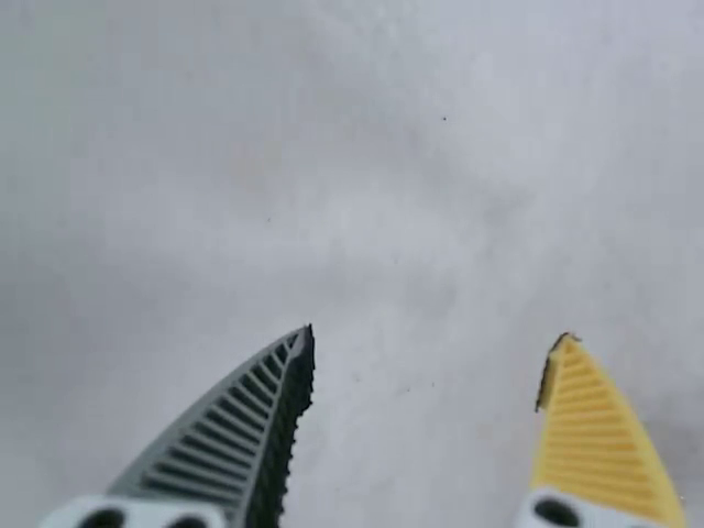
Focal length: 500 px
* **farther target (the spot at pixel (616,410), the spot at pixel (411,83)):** spot at pixel (411,83)
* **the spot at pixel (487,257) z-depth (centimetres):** 16.6
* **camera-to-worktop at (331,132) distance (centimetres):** 15.6
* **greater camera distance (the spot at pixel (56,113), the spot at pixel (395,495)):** spot at pixel (395,495)
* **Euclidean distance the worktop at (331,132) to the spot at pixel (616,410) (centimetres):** 10.9
